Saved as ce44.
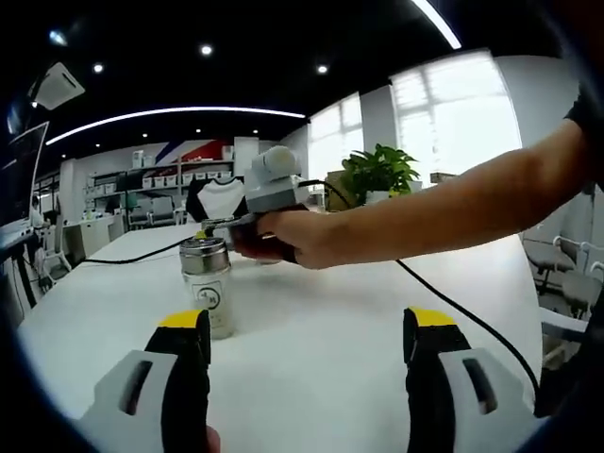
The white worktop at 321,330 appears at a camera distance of 168 mm.
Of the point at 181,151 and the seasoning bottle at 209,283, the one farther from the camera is the point at 181,151.
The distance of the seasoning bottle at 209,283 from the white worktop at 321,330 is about 109 mm.
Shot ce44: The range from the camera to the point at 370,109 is 2607 mm.
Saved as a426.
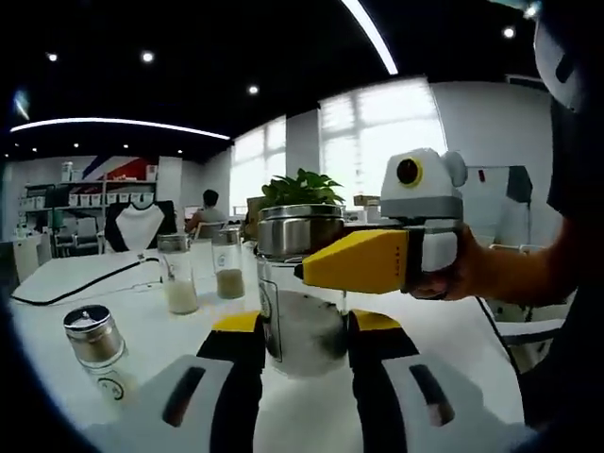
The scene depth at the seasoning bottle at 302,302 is 80 mm.
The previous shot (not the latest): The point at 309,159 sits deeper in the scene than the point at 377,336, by 4163 mm.
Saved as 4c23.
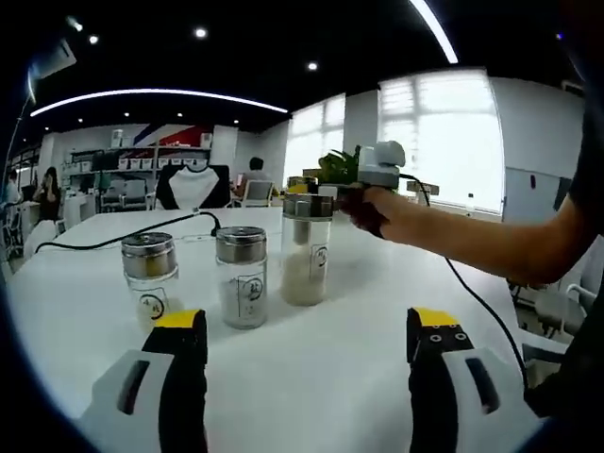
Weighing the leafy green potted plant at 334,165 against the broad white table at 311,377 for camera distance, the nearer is the broad white table.
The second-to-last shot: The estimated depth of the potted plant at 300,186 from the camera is 920 mm.
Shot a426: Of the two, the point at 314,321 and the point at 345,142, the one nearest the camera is the point at 314,321.
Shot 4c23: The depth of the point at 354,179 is 848 mm.
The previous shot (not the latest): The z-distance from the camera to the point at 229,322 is 90 mm.
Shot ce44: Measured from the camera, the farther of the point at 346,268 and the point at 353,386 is the point at 346,268.
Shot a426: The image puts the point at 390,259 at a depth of 72 mm.
